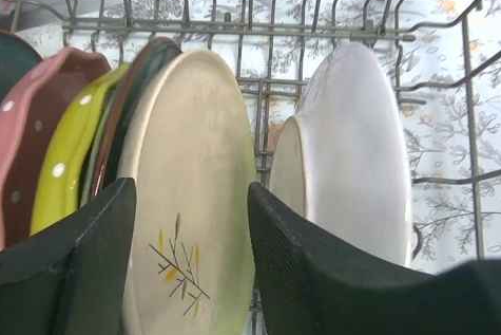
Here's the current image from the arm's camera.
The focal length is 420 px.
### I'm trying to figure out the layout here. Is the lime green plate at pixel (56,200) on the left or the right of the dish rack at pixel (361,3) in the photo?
Left

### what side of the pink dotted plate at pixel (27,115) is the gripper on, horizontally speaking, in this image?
Right

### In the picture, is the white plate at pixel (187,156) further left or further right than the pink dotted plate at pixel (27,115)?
Right

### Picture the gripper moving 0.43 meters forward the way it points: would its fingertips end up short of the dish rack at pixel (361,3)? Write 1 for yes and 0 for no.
0

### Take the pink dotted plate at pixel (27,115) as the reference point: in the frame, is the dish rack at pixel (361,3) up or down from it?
Up

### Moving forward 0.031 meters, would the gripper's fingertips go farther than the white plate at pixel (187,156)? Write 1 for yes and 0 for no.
0

